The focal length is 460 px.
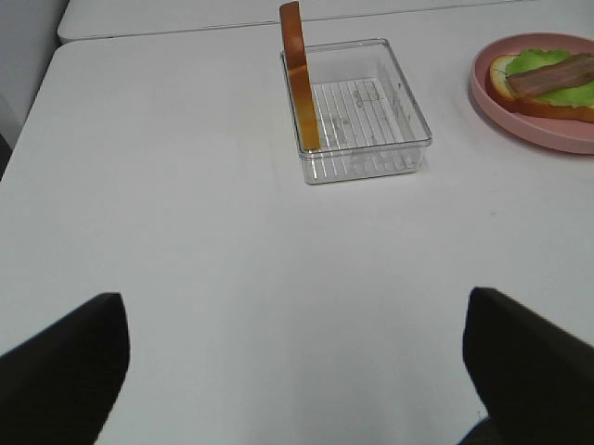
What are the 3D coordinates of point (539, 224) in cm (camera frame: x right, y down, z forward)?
(23.3, 2.2, 44.1)

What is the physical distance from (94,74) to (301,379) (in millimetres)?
499

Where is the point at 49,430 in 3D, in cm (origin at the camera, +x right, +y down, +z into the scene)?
(-4.5, 4.2, 8.4)

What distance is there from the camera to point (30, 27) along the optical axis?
24.60 inches

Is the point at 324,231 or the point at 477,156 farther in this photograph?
the point at 477,156

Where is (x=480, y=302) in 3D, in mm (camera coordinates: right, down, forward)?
(45, 24, 112)

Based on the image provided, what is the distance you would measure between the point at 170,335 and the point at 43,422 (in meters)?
0.312

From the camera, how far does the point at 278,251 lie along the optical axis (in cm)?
43.0

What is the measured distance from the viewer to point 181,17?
71.8 centimetres

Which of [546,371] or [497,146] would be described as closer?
[546,371]

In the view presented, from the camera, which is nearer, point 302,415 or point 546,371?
point 546,371

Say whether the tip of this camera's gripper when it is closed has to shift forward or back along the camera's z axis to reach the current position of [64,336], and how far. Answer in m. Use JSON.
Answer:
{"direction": "back", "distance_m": 0.029}

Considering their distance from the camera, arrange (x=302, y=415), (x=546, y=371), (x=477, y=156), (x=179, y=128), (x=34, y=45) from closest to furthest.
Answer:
(x=546, y=371), (x=302, y=415), (x=477, y=156), (x=179, y=128), (x=34, y=45)

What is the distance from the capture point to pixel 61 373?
0.089 metres

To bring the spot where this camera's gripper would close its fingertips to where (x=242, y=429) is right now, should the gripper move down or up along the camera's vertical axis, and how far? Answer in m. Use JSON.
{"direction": "down", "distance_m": 0.132}

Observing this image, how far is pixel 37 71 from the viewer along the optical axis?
635 mm

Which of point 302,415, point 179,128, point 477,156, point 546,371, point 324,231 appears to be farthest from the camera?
point 179,128

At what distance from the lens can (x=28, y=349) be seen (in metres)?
0.088

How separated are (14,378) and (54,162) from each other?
19.70 inches

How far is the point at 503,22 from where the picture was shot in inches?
26.63

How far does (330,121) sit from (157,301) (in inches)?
11.32

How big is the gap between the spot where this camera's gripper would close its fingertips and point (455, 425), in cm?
26.9

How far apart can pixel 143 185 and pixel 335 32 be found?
1.219 ft

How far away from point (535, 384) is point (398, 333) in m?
0.295

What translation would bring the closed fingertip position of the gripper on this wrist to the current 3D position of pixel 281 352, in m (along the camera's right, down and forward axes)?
(-0.011, 0.089, 0.246)

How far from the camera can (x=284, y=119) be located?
55.7cm

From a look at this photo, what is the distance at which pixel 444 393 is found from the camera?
343 millimetres
